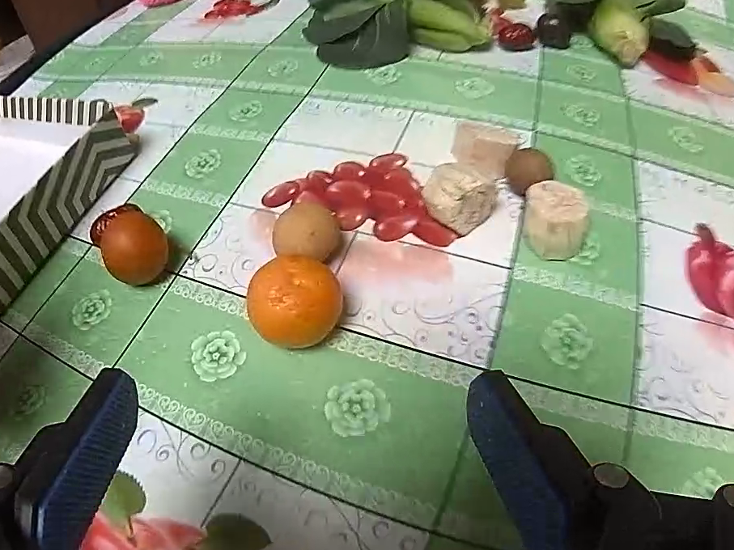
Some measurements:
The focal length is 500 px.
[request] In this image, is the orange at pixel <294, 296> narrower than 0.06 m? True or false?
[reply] true
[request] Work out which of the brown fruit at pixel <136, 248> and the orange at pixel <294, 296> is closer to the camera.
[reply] the orange
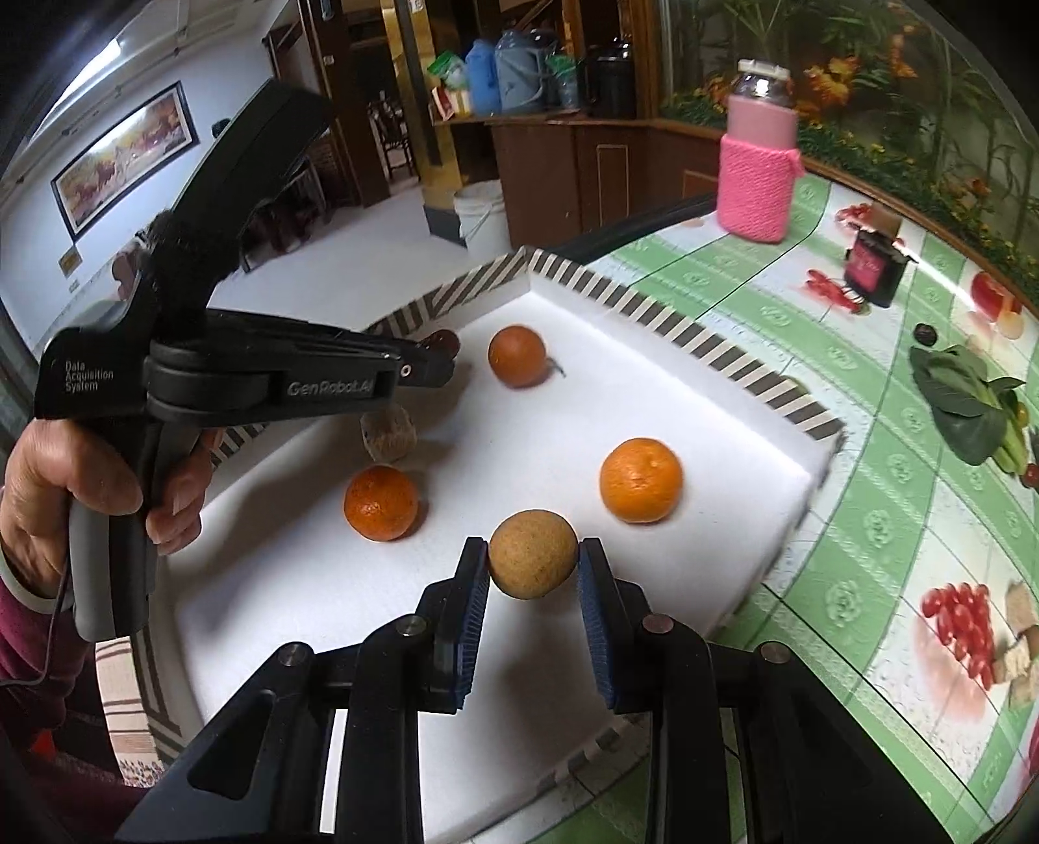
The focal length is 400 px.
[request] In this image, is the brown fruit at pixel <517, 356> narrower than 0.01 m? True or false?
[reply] false
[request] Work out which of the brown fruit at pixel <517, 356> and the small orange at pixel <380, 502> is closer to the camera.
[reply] the small orange
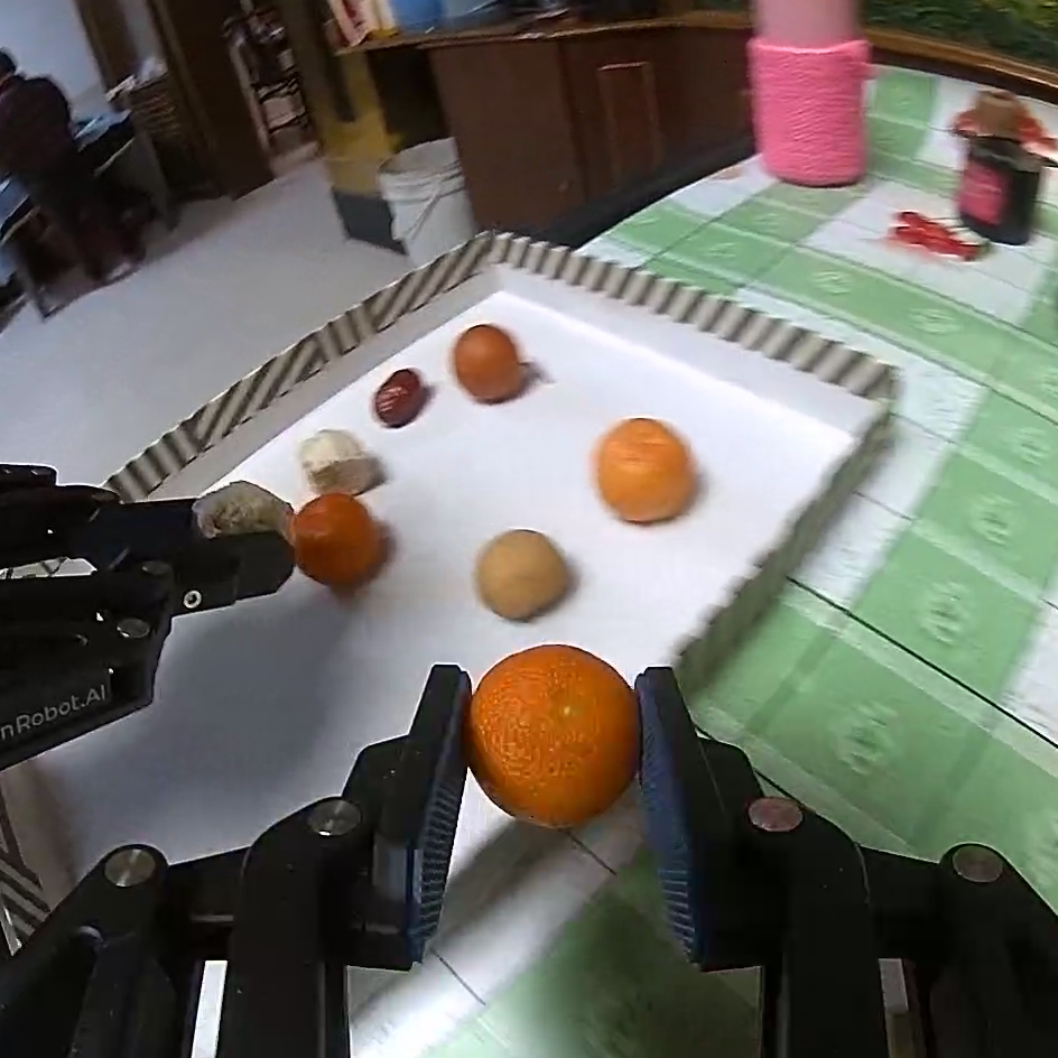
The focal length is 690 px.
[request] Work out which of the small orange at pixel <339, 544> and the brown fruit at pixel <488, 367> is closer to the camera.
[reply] the small orange
